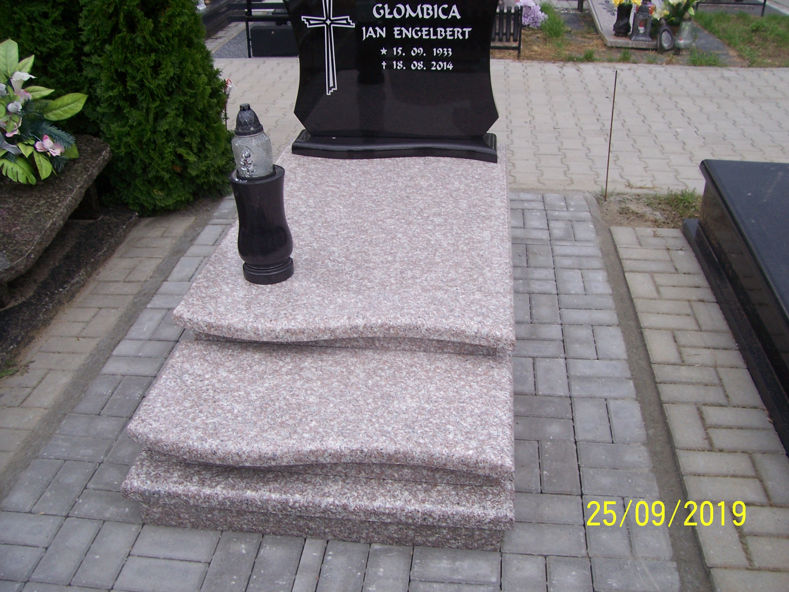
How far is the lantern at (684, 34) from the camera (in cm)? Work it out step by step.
Edge pixels: (686, 20), (684, 49)
Actual size ≈ 23.2 cm
Size in the image = sqrt((686 - 684)^2 + (49 - 20)^2) = 29 px
Focal length ≈ 770 px
Depth = focal length * actual size / size in the image = 770 * 23.2 / 29 = 616.0 cm
